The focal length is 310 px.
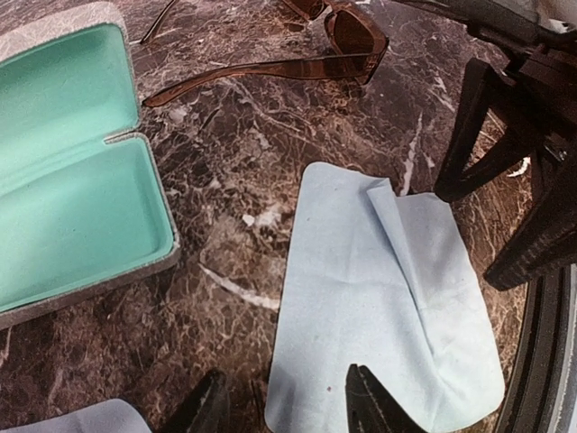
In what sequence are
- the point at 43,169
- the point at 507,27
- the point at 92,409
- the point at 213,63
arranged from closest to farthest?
the point at 507,27, the point at 92,409, the point at 43,169, the point at 213,63

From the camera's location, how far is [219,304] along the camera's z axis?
12.4cm

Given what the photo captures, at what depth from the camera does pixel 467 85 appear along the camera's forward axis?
0.429ft

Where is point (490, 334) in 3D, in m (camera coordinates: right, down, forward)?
(0.118, 0.066, 0.138)

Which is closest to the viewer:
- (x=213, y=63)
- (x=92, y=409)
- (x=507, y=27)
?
(x=507, y=27)

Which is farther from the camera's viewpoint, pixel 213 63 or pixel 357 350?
pixel 213 63

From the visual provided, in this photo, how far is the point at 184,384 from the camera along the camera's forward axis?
107 mm

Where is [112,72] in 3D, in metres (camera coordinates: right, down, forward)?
(-0.064, -0.055, 0.096)

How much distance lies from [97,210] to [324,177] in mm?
115

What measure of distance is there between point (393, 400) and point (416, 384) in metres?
0.071

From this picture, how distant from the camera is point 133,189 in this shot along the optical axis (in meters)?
0.136

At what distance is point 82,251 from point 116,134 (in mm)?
57

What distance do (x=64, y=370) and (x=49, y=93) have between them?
112 millimetres

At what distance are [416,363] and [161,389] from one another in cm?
11.3

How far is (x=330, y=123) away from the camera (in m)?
0.179

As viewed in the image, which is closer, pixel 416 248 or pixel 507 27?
pixel 507 27

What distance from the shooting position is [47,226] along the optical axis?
120mm

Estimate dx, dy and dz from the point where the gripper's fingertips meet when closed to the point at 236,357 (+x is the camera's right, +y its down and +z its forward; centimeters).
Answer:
(-2.0, 0.3, 2.4)

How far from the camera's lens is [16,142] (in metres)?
0.097

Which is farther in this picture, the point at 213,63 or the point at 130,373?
the point at 213,63

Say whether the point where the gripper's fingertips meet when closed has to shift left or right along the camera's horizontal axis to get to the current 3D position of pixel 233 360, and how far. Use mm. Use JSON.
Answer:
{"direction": "left", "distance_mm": 21}

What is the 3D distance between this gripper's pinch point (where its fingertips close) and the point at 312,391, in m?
0.031

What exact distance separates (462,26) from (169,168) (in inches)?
16.75

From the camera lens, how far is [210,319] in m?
0.121

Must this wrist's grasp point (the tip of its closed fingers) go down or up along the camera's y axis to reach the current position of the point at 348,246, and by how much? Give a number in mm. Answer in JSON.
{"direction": "up", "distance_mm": 40}

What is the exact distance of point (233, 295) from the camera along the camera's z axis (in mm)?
127

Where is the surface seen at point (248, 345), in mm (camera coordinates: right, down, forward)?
(-13, 52, 119)
